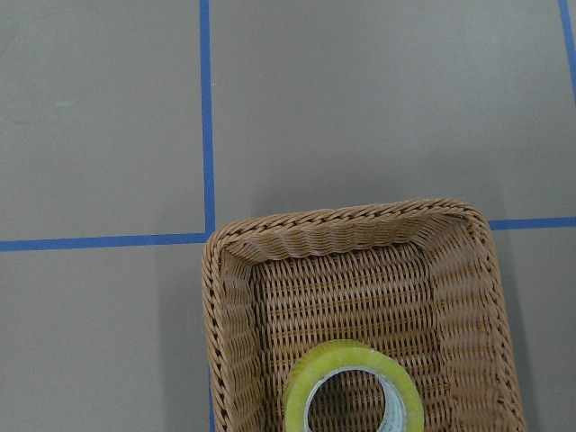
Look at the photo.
1. Estimate depth: pixel x=549, y=302.
About 438 millimeters.
2. Please report the distance between the lens and pixel x=354, y=132.
About 454 millimeters.
3. how far pixel x=552, y=310 from pixel x=401, y=108
About 254 millimeters.
4. How much distance lies between pixel x=317, y=351 and pixel x=390, y=308, point to point?
About 83 millimeters.
5. What is the distance between the camera and pixel x=401, y=108?
About 463 millimeters.
6. Along the viewing direction, how far away is pixel x=317, y=351?
About 373 millimeters.
